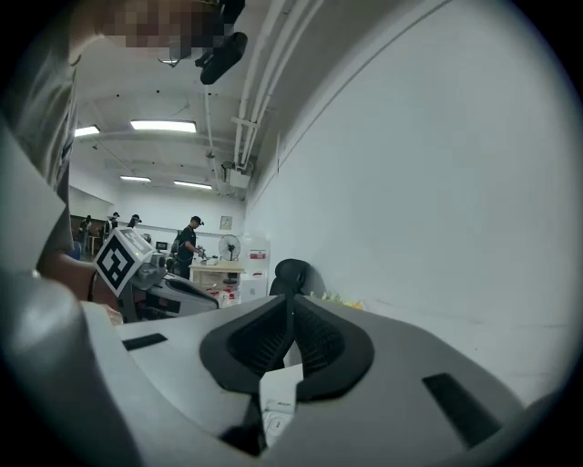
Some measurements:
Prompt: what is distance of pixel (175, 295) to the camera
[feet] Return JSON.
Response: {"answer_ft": 0.5}

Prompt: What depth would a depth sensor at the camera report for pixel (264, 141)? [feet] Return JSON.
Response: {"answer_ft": 8.5}

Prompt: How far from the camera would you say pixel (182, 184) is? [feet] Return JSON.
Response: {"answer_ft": 12.1}

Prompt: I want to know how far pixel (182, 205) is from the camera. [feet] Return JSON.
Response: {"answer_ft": 14.3}

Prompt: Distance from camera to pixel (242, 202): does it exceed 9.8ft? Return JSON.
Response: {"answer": true}

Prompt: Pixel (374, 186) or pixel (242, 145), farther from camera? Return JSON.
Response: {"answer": "pixel (242, 145)"}

